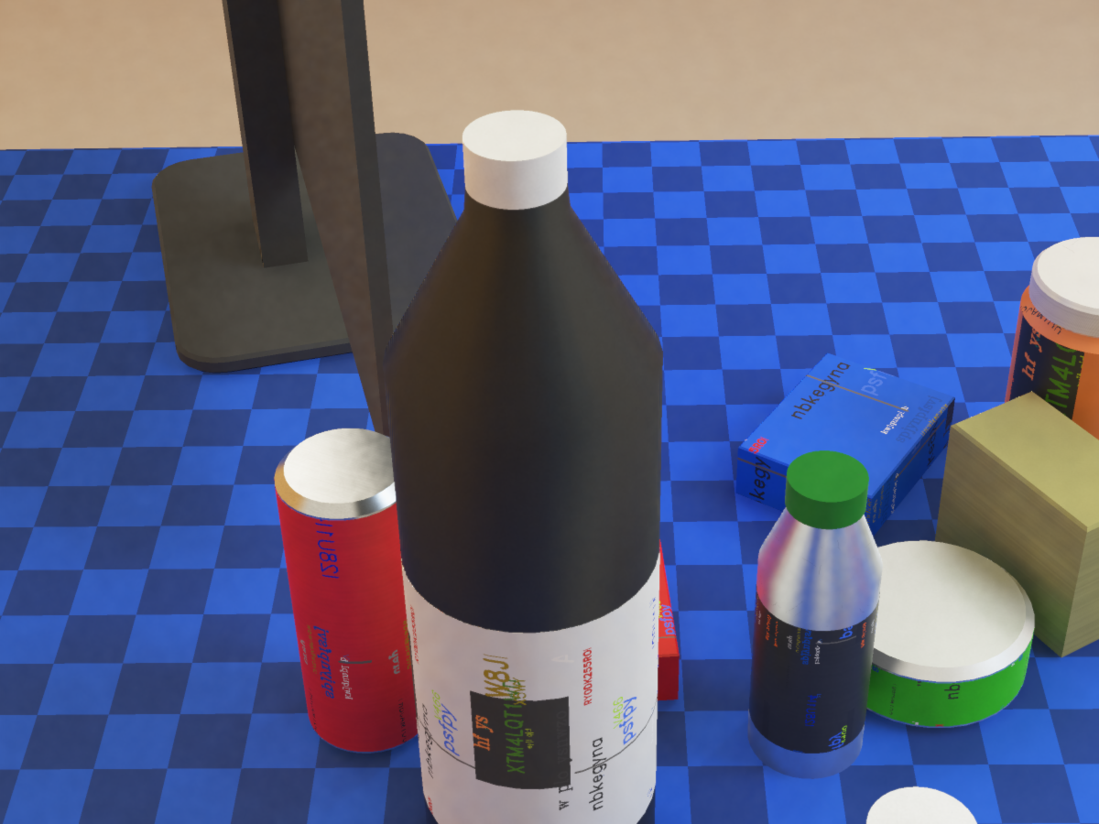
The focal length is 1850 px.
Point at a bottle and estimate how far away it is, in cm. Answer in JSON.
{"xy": [815, 621], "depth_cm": 69.1}
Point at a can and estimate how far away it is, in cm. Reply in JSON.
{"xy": [947, 636], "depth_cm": 75.7}
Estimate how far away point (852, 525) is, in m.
0.68
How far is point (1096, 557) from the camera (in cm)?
76.4
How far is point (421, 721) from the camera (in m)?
0.66
